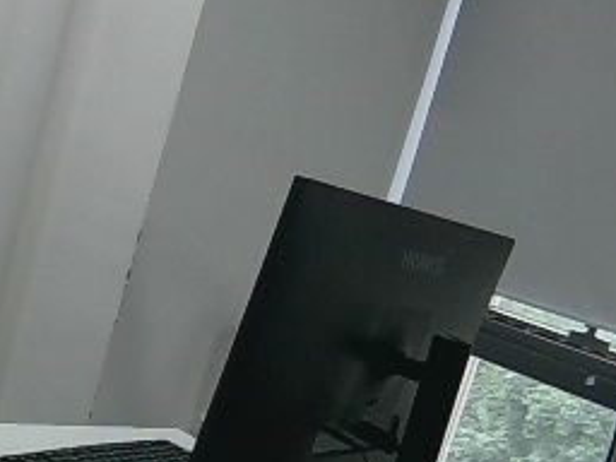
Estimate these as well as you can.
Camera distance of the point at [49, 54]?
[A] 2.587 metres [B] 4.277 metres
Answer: [A] 2.587 metres
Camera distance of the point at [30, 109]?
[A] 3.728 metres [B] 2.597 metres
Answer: [B] 2.597 metres
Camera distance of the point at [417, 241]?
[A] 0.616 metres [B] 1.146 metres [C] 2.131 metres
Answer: [B] 1.146 metres
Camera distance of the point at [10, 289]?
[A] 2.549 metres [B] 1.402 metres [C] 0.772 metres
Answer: [A] 2.549 metres
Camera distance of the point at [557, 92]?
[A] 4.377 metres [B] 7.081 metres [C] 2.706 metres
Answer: [C] 2.706 metres
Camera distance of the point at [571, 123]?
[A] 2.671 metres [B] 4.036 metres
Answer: [A] 2.671 metres
